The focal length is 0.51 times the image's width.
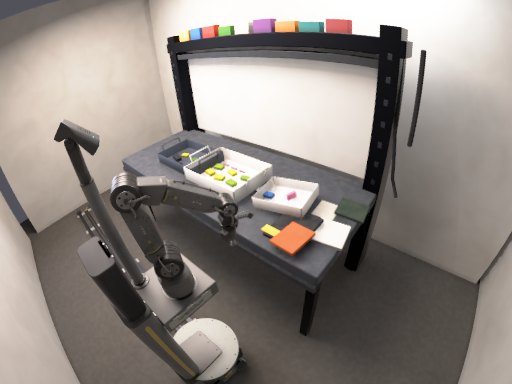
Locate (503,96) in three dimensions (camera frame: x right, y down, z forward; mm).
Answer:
(1553, -599, 1010)

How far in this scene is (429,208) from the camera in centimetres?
176.6

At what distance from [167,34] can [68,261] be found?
3.016 m

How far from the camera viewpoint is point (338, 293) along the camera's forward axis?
6.165 feet

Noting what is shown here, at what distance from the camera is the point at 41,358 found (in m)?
0.995

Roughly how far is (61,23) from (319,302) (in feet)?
13.246

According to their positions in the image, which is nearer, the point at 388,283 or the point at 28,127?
the point at 388,283

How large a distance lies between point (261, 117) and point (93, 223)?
2.372 m

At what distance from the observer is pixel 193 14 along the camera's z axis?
2365 mm

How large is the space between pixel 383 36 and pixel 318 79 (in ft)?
1.869

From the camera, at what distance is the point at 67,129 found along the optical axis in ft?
1.933

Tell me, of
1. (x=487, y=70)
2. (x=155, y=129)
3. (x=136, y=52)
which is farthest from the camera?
(x=155, y=129)

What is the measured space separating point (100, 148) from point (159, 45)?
1650mm

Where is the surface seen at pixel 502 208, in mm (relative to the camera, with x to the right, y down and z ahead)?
(1825, 122, 1295)

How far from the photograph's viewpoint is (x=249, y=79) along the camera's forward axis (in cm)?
193.8

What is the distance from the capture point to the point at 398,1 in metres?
1.180

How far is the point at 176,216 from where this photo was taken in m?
2.810

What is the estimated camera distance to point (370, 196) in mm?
1546

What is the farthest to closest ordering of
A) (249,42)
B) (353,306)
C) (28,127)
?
(28,127)
(353,306)
(249,42)

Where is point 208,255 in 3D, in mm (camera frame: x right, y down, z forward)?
(-439, 587, 2318)

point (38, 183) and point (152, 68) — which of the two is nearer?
point (38, 183)

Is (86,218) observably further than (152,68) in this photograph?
No

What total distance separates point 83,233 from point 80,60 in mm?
2162
